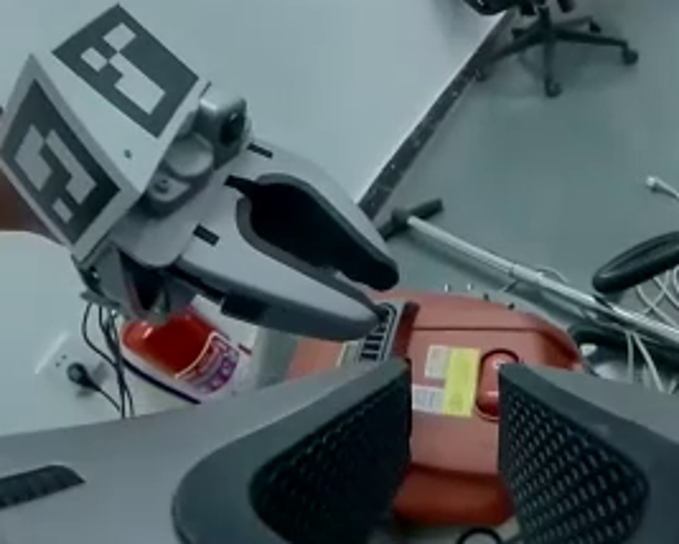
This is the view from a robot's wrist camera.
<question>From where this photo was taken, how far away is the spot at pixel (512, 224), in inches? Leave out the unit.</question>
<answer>35.8</answer>
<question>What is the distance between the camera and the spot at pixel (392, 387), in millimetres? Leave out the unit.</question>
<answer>110</answer>
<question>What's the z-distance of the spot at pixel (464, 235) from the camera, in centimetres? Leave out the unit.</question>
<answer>97.1</answer>
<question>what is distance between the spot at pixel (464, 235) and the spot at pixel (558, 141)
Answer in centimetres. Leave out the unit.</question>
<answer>45.4</answer>
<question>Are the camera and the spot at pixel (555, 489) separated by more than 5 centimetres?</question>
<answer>yes</answer>
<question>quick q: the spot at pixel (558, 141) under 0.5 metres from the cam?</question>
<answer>no</answer>
